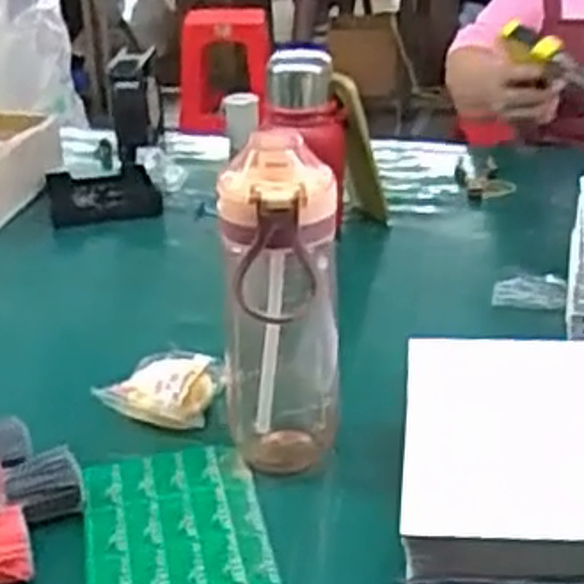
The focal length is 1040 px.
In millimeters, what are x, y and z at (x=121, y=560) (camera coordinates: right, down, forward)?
(-97, 153, 611)

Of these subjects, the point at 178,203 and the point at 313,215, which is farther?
the point at 178,203

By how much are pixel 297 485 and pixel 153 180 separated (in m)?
0.592

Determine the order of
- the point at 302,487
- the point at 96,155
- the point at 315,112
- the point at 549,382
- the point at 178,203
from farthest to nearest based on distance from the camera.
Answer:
the point at 96,155, the point at 178,203, the point at 315,112, the point at 549,382, the point at 302,487

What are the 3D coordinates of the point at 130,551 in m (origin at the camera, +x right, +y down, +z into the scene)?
(-0.093, 0.151, 0.623)

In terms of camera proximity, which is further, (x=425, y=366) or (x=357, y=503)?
(x=425, y=366)

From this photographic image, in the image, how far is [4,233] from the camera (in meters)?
1.112

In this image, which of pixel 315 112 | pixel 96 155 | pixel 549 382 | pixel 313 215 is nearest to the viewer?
pixel 313 215

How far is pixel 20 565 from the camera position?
23.61 inches

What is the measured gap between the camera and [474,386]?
2.571ft

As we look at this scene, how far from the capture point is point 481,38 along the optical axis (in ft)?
4.900

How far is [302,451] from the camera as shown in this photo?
2.333 feet

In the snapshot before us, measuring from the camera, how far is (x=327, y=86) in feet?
3.390

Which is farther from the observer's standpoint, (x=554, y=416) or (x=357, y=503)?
(x=554, y=416)

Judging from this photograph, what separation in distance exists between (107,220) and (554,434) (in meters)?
0.557

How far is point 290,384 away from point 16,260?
17.96 inches

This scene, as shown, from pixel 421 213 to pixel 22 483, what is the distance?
1.954 feet

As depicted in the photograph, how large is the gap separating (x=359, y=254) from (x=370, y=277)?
0.071 m

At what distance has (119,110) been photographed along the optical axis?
1.327 metres

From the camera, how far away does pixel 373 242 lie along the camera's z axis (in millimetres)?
1063

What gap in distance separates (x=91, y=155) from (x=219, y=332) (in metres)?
0.518

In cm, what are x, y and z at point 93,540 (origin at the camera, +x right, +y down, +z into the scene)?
(-11.5, 14.5, 62.6)

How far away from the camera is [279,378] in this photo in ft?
2.457
